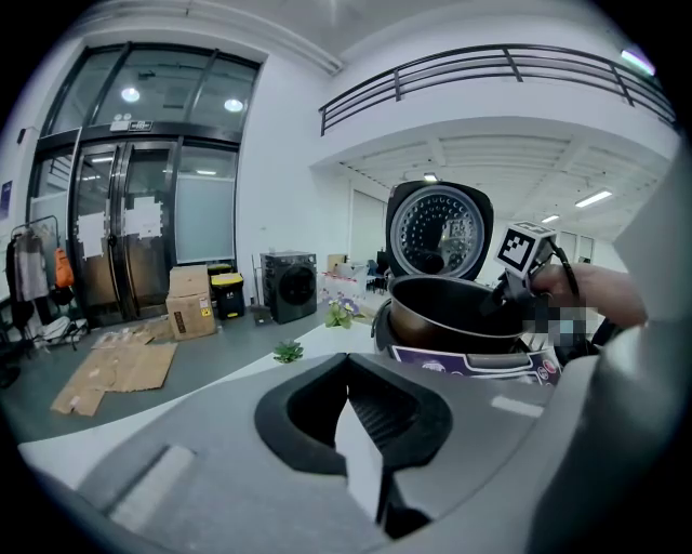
closer to camera: the surface at x=273, y=130 or the surface at x=330, y=174? Use a full sentence. -> Between the surface at x=273, y=130 and the surface at x=330, y=174, the one more in the foreground is the surface at x=273, y=130.
I wonder if the surface at x=223, y=167 is further away from the camera than the surface at x=316, y=153. (Y/N) -> N
Distance from camera: which is greater, the surface at x=378, y=192 or the surface at x=310, y=188? Use a full sentence. -> Comparing the surface at x=310, y=188 and the surface at x=378, y=192, the more distant object is the surface at x=378, y=192.
Range to the surface at x=292, y=222? Use a full sentence. -> The range from the camera to the surface at x=292, y=222 is 9 feet.
